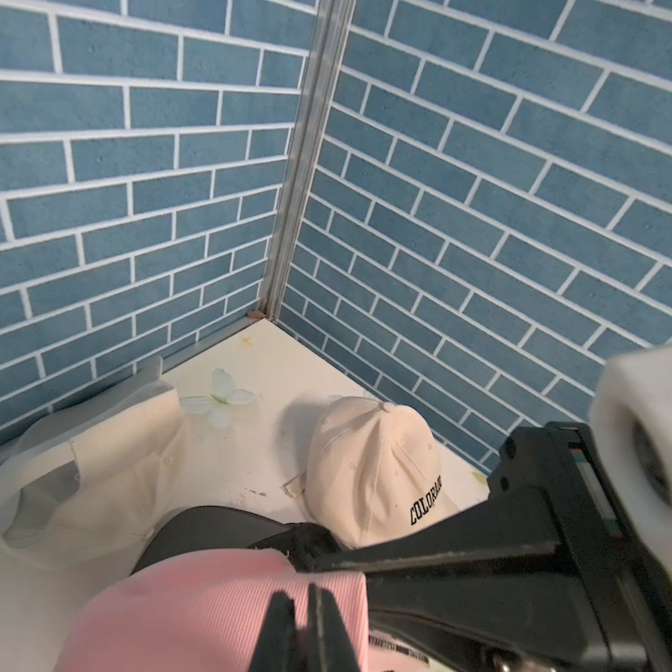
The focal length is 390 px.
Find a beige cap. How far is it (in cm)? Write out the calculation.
Location: (372, 490)
Endpoints: (305, 486), (437, 448)
Span in pixels = √((437 - 305)² + (486 - 448)²) = 137 px
True span ≈ 17.4 cm
Depth = focal length × true span / span in pixels = 390 × 17.4 / 137 = 49.5 cm
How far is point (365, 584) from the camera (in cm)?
11.9
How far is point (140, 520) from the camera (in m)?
0.387
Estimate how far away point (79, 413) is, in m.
0.501
